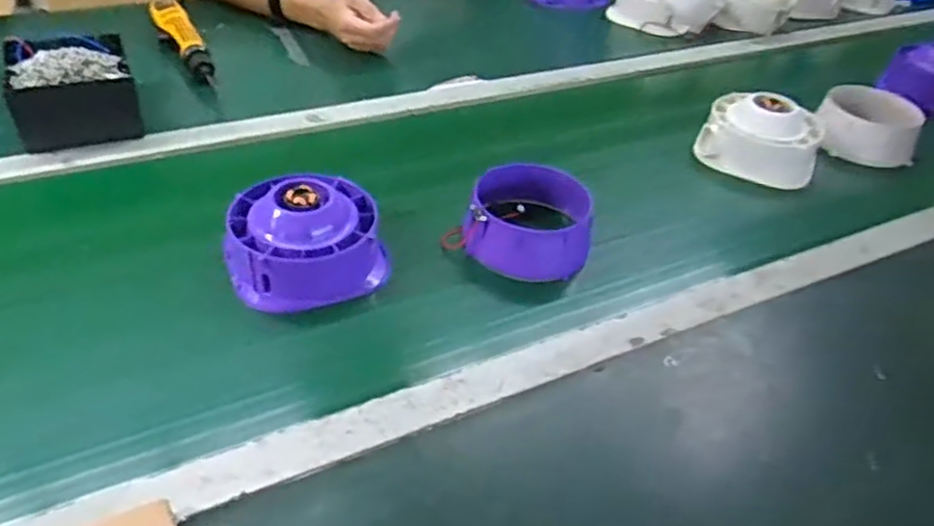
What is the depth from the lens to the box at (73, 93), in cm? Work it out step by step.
Edges: (3, 94), (137, 94)
True size across the view ≈ 14.8 cm
Size in pixels = 137 - 3 = 134 px
Focal length ≈ 690 px
Depth = focal length × true size / size in pixels = 690 × 14.8 / 134 = 76.2 cm
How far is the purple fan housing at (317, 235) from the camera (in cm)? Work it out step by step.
Edges: (222, 248), (386, 248)
True size across the view ≈ 14.7 cm
Size in pixels = 386 - 222 = 164 px
Depth = focal length × true size / size in pixels = 690 × 14.7 / 164 = 61.8 cm
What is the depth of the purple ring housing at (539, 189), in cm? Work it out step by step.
Edges: (462, 223), (592, 223)
True size across the view ≈ 12.5 cm
Size in pixels = 592 - 462 = 130 px
Depth = focal length × true size / size in pixels = 690 × 12.5 / 130 = 66.3 cm
